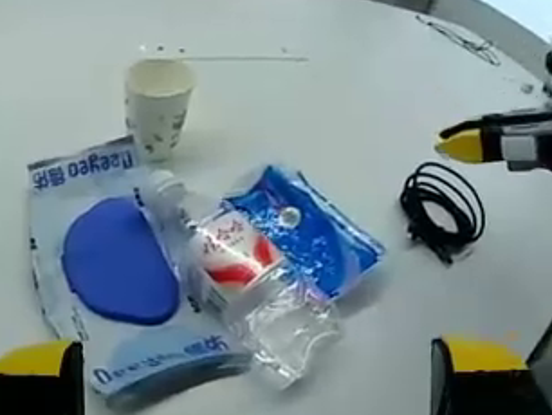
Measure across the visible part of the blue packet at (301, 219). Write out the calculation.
Actual size ≈ 12.7 cm
Edges: (254, 173), (360, 277)
Size in the image = √((360 − 254)² + (277 − 173)²) = 148 px
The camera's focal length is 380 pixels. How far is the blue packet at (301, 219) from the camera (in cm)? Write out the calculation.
Distance = focal length × actual size ÷ size in the image = 380 × 12.7 ÷ 148 = 32.6 cm
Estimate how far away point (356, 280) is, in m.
0.28
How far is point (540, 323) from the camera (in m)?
0.31
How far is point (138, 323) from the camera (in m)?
0.23
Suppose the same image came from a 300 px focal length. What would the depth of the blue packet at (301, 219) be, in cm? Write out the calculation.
Distance = focal length × actual size ÷ size in the image = 300 × 12.7 ÷ 148 = 25.7 cm
